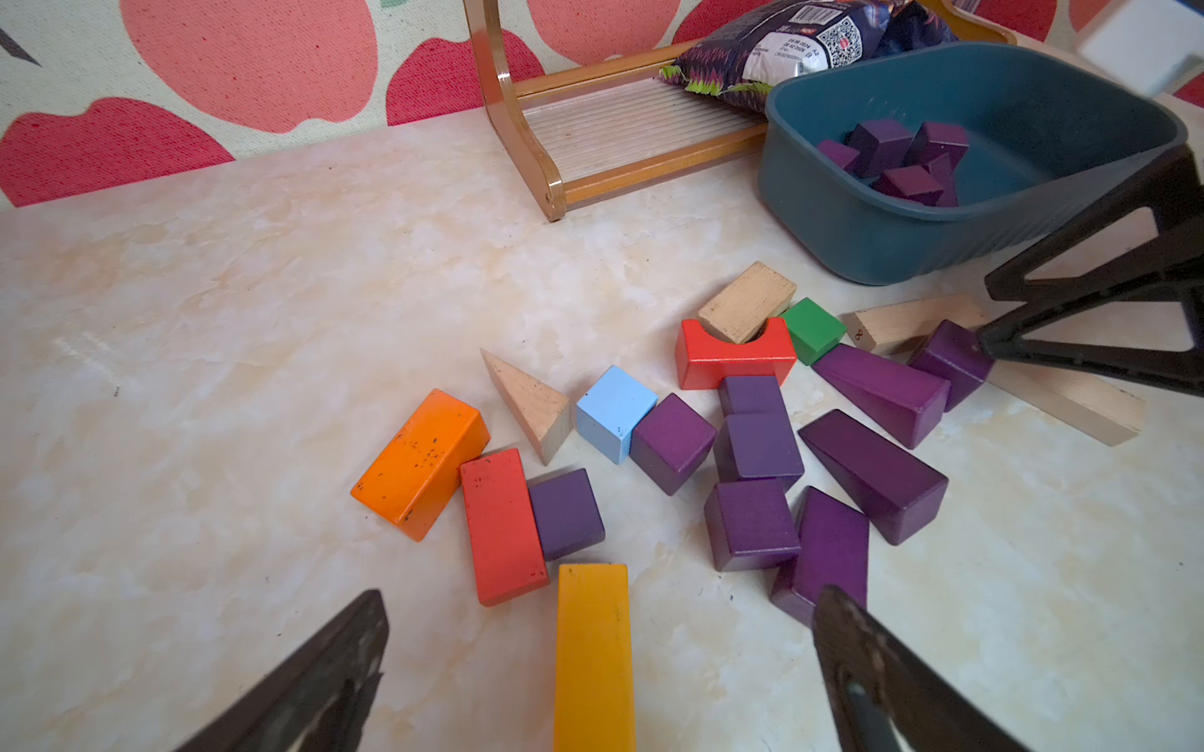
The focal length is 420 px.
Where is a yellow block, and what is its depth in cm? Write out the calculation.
Location: (596, 687)
Opposite edges: (557, 658), (631, 658)
Apparent span = 631 − 557 = 74 px
True span ≈ 2.8 cm
Depth = focal length × true span ÷ apparent span = 420 × 2.8 ÷ 74 = 15.9 cm
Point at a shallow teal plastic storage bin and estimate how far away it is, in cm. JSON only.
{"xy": [1063, 134], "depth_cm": 30.5}
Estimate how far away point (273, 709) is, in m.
0.06
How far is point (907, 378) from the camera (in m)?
0.22
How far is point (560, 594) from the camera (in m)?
0.17
